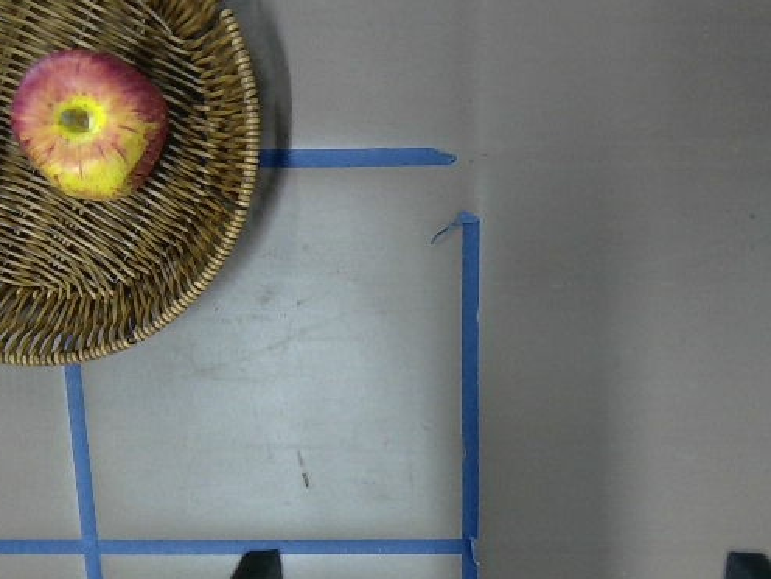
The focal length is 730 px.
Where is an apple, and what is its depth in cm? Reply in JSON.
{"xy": [90, 120], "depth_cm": 33.5}
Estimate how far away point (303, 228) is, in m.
0.412
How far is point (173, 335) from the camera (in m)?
0.425
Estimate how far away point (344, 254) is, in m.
0.415
